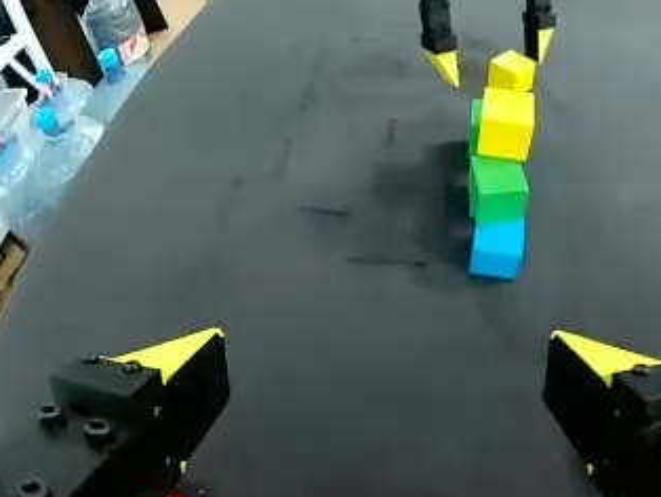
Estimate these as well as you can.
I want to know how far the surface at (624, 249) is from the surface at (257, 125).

About 317 mm

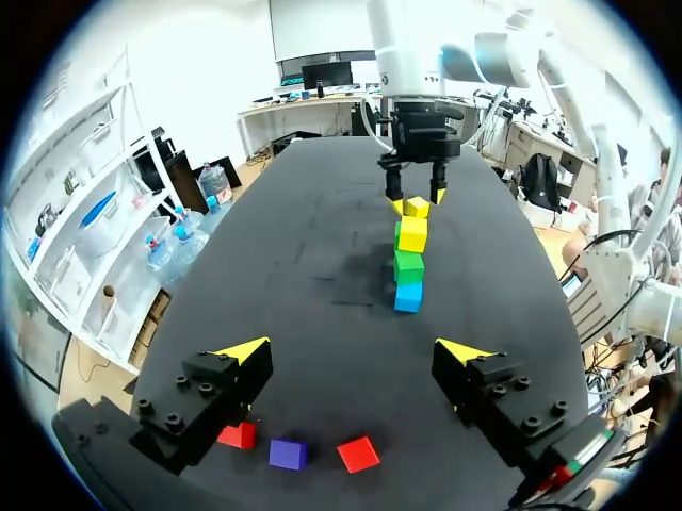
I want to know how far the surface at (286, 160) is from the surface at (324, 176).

About 202 mm

